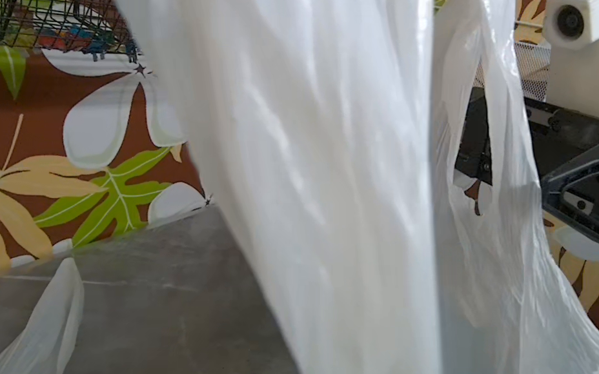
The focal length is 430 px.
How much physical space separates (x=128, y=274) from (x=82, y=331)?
0.10m

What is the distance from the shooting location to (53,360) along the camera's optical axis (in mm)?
433

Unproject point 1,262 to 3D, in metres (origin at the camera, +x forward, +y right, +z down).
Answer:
(0.590, -0.343, 0.080)

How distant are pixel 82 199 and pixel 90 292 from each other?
5.26 inches

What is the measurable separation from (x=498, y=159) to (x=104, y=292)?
1.656 feet

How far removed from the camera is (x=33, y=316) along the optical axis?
17.79 inches

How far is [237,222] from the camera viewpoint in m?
0.06

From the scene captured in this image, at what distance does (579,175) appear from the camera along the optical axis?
0.21 metres

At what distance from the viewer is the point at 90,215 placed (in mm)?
652

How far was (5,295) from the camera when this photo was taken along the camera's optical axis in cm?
53.1

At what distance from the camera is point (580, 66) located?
9.78 inches

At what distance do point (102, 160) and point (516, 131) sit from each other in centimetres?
57.7

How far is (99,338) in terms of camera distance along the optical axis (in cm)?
50.0

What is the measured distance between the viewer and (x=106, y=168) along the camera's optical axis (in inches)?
25.22

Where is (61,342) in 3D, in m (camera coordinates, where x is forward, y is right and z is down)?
(0.445, -0.207, 0.128)

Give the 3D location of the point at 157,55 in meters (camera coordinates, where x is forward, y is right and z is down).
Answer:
(0.055, -0.017, -0.015)
